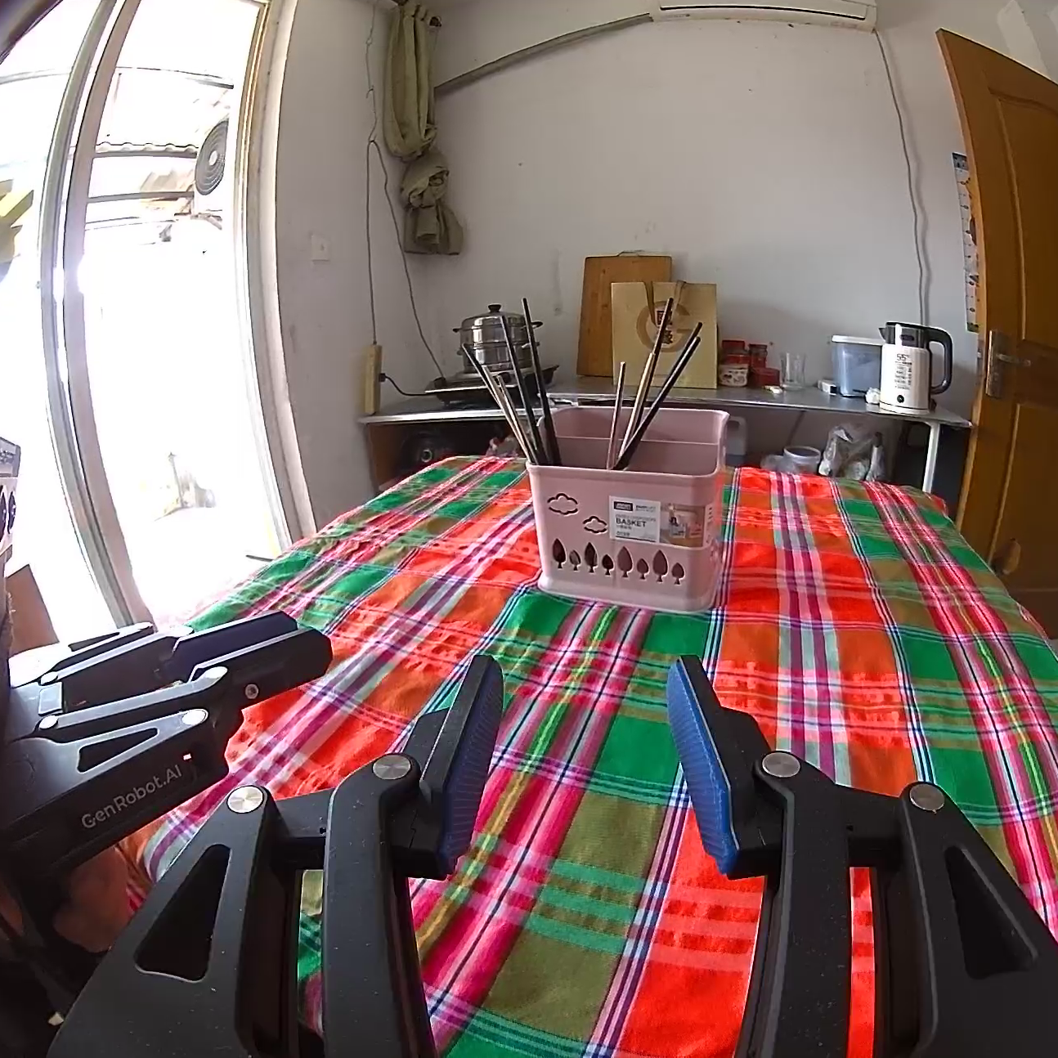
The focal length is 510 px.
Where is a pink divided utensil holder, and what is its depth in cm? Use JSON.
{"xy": [636, 535], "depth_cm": 37.4}
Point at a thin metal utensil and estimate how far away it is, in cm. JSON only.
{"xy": [550, 432], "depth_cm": 41.0}
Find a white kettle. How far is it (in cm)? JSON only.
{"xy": [909, 387], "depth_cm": 104.2}
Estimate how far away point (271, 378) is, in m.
1.235
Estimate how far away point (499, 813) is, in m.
0.222
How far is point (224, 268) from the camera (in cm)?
109.1
